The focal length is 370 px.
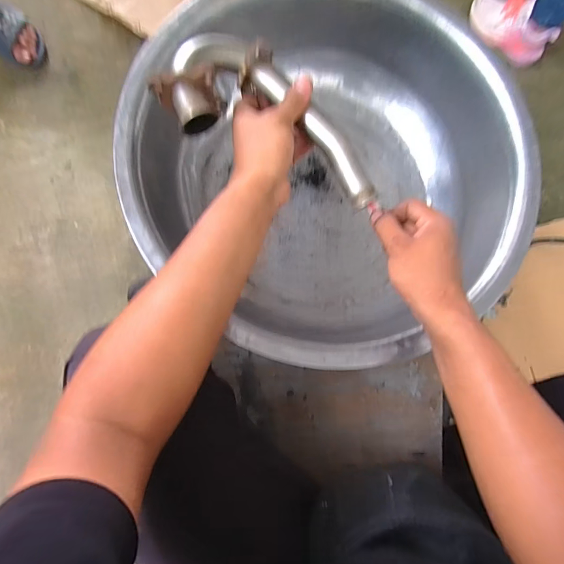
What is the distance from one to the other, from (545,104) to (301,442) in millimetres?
1193

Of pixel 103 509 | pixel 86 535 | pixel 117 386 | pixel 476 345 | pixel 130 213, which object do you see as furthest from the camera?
pixel 130 213

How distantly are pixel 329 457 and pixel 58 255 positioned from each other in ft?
2.473

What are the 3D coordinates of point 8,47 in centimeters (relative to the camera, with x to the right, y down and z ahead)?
(-65.0, -55.9, 87.2)

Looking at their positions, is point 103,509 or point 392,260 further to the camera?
point 392,260

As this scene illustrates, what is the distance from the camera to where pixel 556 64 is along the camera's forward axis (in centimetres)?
111.1

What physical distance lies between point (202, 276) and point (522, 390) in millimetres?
275

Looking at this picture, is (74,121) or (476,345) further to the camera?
(74,121)

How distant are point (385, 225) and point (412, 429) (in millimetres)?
343

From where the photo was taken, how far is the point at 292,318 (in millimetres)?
539

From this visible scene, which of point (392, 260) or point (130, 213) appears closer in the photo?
point (392, 260)

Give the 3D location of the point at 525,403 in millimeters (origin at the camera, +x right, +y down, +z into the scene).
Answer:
(193, 97, 290)

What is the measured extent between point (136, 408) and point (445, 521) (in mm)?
302

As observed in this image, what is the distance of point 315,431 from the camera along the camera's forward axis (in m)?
0.534

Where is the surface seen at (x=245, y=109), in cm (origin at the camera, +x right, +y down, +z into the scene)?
(-3.8, -17.7, 37.5)

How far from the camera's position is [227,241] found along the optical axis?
310 millimetres

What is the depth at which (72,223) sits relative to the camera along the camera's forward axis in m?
0.876

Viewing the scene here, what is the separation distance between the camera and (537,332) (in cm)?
96.3

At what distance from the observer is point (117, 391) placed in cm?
25.8

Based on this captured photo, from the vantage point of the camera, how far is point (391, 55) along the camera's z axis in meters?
0.529

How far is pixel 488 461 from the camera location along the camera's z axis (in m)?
0.302

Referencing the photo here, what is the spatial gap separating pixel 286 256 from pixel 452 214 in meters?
0.259

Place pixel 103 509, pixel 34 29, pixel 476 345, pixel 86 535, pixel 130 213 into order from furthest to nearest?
1. pixel 34 29
2. pixel 130 213
3. pixel 476 345
4. pixel 103 509
5. pixel 86 535
